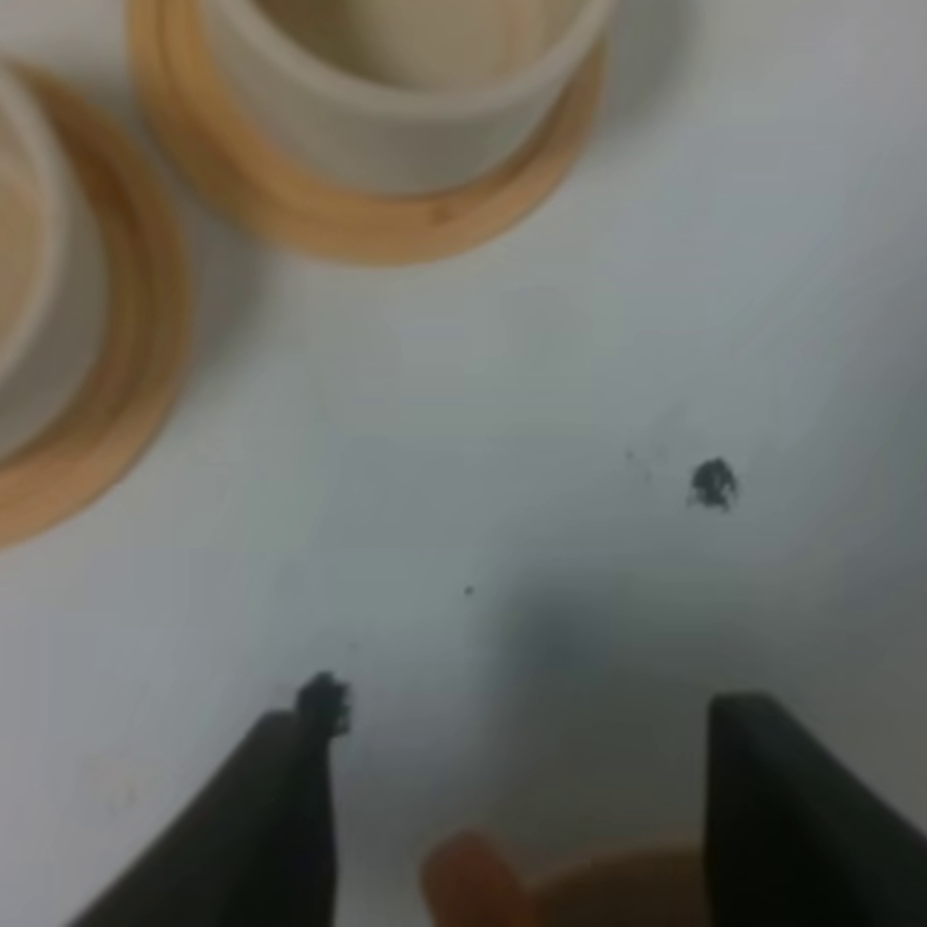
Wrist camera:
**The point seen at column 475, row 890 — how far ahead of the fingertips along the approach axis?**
4.4 cm

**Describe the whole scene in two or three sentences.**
Two pale, round cup-like containers sit on round wooden bases at the upper left of a light grey surface with a few dark marks. Two dark gripper fingers reach in from the bottom corners. Between them, at the bottom edge, are blurry orange-brown shapes that are only partly in view.

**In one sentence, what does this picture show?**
A close view of a light grey, marked surface with two pale containers on round wooden bases and a dark two-fingered gripper reaching in from below.

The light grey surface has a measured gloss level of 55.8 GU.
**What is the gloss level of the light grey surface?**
55.8 GU

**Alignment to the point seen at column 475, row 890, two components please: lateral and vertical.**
Left 0.0 cm, down 5.8 cm

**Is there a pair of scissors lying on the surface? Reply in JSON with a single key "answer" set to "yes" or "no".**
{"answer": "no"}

